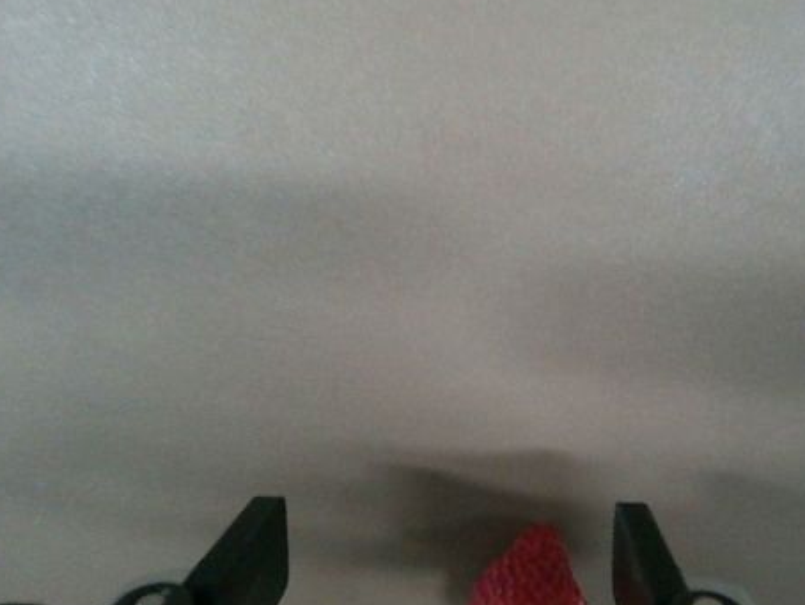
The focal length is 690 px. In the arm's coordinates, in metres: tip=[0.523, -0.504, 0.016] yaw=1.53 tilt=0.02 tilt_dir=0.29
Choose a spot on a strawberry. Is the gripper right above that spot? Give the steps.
Strawberry: at (529, 604)
Going straight down, the gripper lands at: (454, 517)
Error right in the picture ≈ 0.019 m
Error up in the picture ≈ -0.012 m
Picture right, in the arm's axes = (cos(yaw), sin(yaw)) = (cos(1.53), sin(1.53)) = (0.041, 0.999)
Picture up, in the arm's axes = (-sin(yaw), cos(yaw)) = (-0.999, 0.041)
Move = error right × picture right + error up × picture up = 0.019 × (0.041, 0.999) + (-0.012) × (-0.999, 0.041) = (0.013, 0.018) m
Goal = tip + move = (0.523, -0.504) + (0.013, 0.018) = (0.536, -0.486) m
Length of the move = √(0.013² + 0.018²) = 0.022 m
Lined up (within 0.02 m)? 0.022 ≥ 0.02, so no
